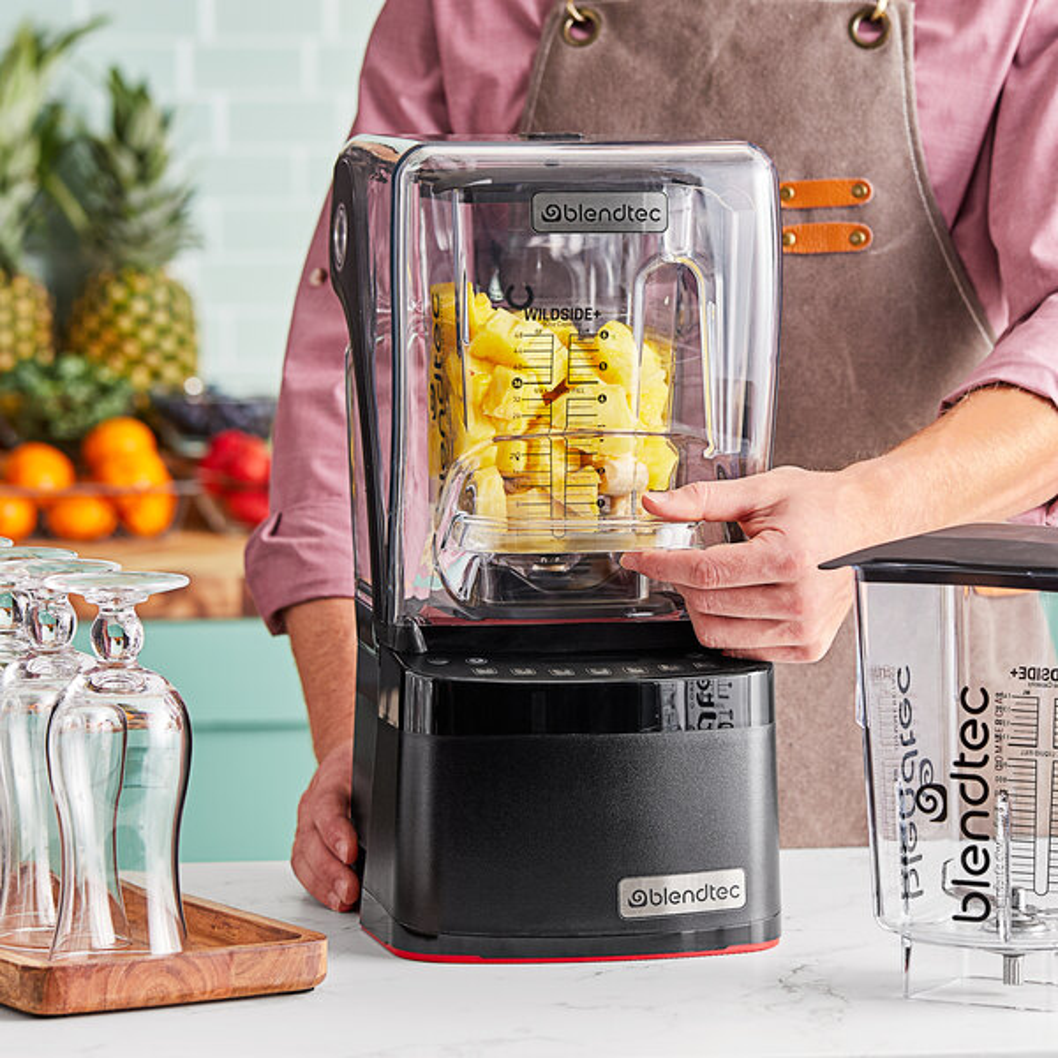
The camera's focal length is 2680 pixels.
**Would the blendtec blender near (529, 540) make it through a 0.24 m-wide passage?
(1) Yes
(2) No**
1

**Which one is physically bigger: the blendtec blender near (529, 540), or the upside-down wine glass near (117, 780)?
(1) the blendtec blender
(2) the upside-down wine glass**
1

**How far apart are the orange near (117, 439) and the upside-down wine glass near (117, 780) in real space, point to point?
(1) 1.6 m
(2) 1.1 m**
1

